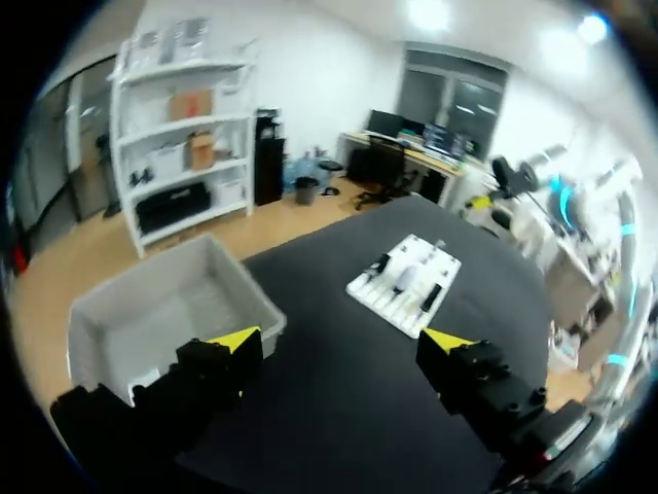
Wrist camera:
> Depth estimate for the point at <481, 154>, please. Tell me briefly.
The point at <481, 154> is at a depth of 2.252 m.
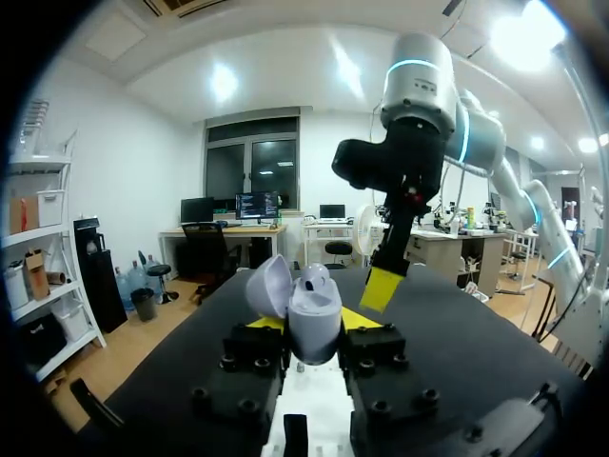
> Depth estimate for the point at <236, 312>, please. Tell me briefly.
The point at <236, 312> is at a depth of 0.385 m.
